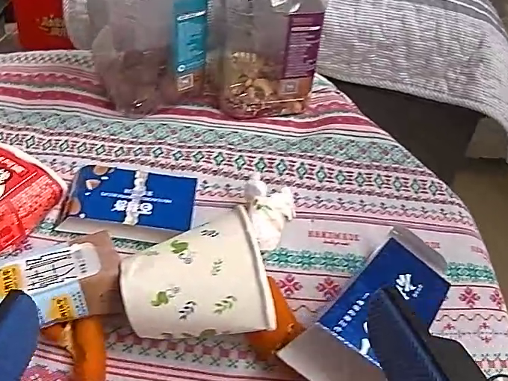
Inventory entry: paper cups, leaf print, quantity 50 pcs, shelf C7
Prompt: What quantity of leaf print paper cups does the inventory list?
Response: The inventory lists 50 pcs of leaf print paper cups.

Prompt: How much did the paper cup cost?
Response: The photo doesn't show what the cup cost, so I can't tell.

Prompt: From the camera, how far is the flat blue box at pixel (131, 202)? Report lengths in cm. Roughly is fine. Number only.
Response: 34

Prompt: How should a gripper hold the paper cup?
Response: Gently, without crushing its sides.

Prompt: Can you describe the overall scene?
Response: A table covered with a patterned cloth in red, green and white holds a clutter of items. A paper cup lies on its side among blue packaging, a crumpled white tissue and some orange pieces, with clear plastic containers standing behind. A grey textured cloth is visible in the background.

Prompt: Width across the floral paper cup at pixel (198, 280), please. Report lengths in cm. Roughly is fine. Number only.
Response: 8

